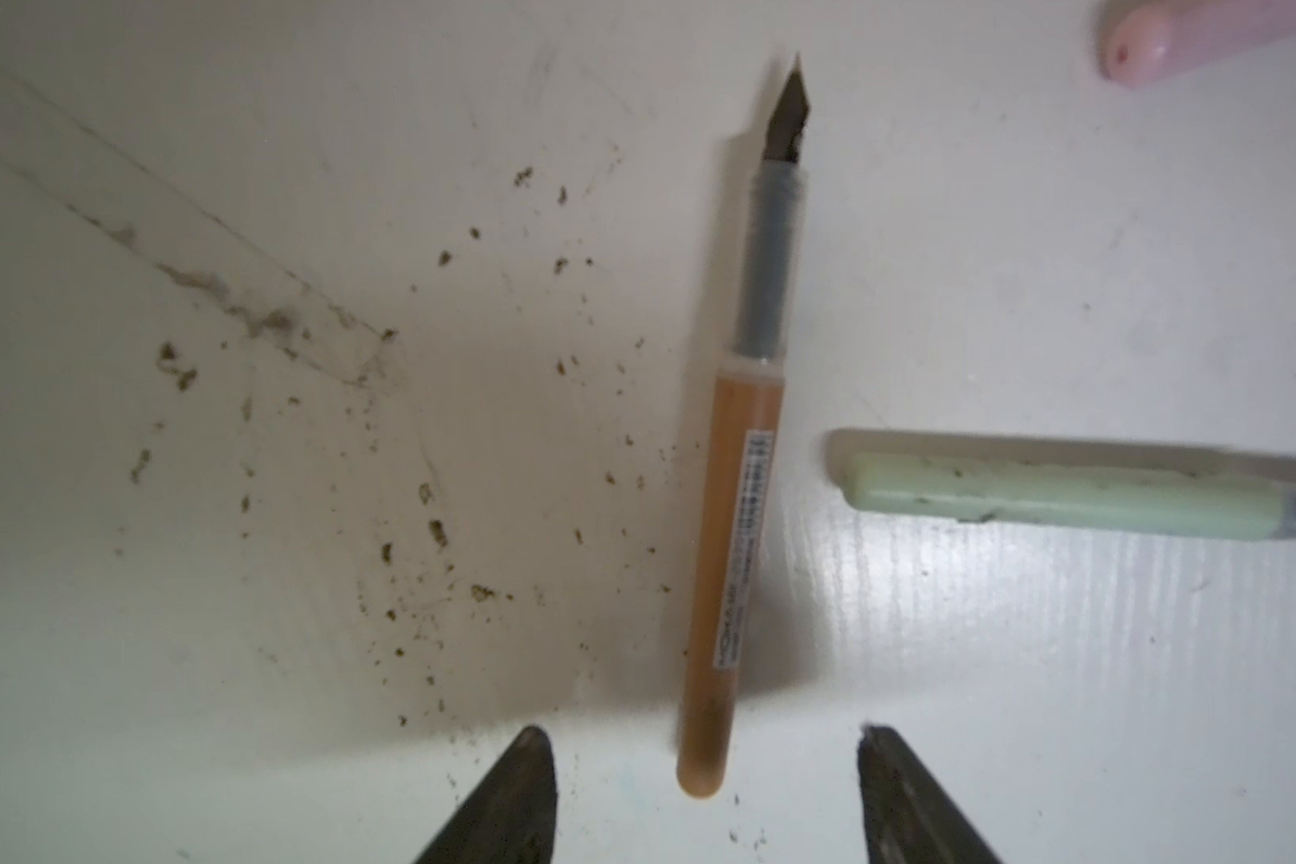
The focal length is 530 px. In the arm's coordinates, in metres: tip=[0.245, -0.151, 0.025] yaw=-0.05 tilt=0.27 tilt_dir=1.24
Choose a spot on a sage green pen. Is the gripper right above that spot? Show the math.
Sage green pen: at (970, 490)
Spot straight below the gripper: (702, 723)
Offset right in the picture ≈ 0.048 m
Offset up in the picture ≈ 0.043 m
Picture right, in the arm's axes = (cos(yaw), sin(yaw)) = (cos(-0.05), sin(-0.05)) = (0.999, -0.050)
Picture up, in the arm's axes = (-sin(yaw), cos(yaw)) = (0.050, 0.999)
Move = offset right * picture right + offset up * picture up = 0.048 * (0.999, -0.050) + 0.043 * (0.050, 0.999) = (0.050, 0.041) m
New position = tip + move = (0.245, -0.151) + (0.050, 0.041) = (0.295, -0.110) m
Length of the move = sqrt(0.050^2 + 0.041^2) = 0.065 m
Lined up (within 0.02 m)? 0.065 >= 0.02, so no
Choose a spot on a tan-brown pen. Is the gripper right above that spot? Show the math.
Tan-brown pen: at (751, 380)
Spot straight below the gripper: (702, 723)
Offset right in the picture ≈ 0.008 m
Offset up in the picture ≈ 0.061 m
Picture right, in the arm's axes = (cos(yaw), sin(yaw)) = (cos(-0.05), sin(-0.05)) = (0.999, -0.050)
Picture up, in the arm's axes = (-sin(yaw), cos(yaw)) = (0.050, 0.999)
Move = offset right * picture right + offset up * picture up = 0.008 * (0.999, -0.050) + 0.061 * (0.050, 0.999) = (0.011, 0.061) m
New position = tip + move = (0.245, -0.151) + (0.011, 0.061) = (0.256, -0.090) m
Length of the move = sqrt(0.011^2 + 0.061^2) = 0.062 m
Lined up (within 0.02 m)? 0.062 >= 0.02, so no
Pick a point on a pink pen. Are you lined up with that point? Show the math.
Pink pen: at (1231, 14)
Spot straight below the gripper: (702, 723)
Offset right in the picture ≈ 0.081 m
Offset up in the picture ≈ 0.114 m
Picture right, in the arm's axes = (cos(yaw), sin(yaw)) = (cos(-0.05), sin(-0.05)) = (0.999, -0.050)
Picture up, in the arm's axes = (-sin(yaw), cos(yaw)) = (0.050, 0.999)
Move = offset right * picture right + offset up * picture up = 0.081 * (0.999, -0.050) + 0.114 * (0.050, 0.999) = (0.087, 0.110) m
New position = tip + move = (0.245, -0.151) + (0.087, 0.110) = (0.332, -0.041) m
Length of the move = sqrt(0.087^2 + 0.110^2) = 0.140 m
Lined up (within 0.02 m)? 0.140 >= 0.02, so no
